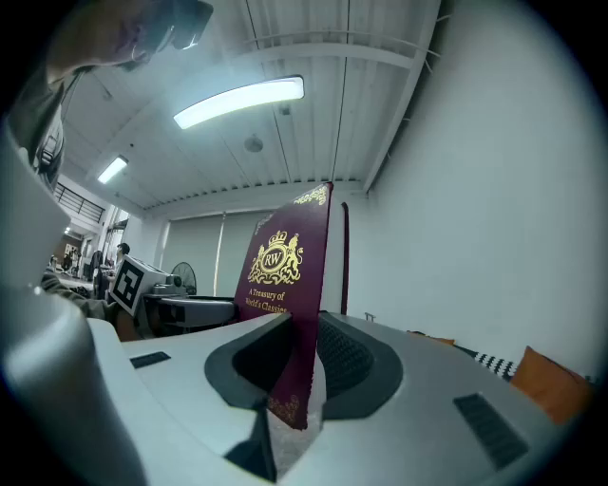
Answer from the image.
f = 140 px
Operator: I'm checking: the spot at column 212, row 198 further than 5 feet from the camera? True or false?
Robot: true
Operator: Estimate the distance that separates the spot at column 328, row 168 and the spot at column 291, row 110. Answer in feet. Leave out the unit.
Robot: 3.4
Operator: Is the spot at column 282, row 194 more than 19 feet from where the picture was taken? True or false?
Robot: false
Operator: I'm trying to figure out if the spot at column 291, row 110 or the spot at column 367, row 233 is closer to the camera. Which?
Robot: spot at column 291, row 110
Operator: How far off is the spot at column 323, row 246 from whoever took this picture? Answer in feet. Leave out the unit.
Robot: 0.4
Operator: How far is the spot at column 323, row 246 to the spot at column 367, row 233? Answer in feet. Leave out the unit.
Robot: 7.4
Operator: I want to know how far the spot at column 362, row 200 is from the camera. Answer in feet. Leave out the unit.
Robot: 7.6
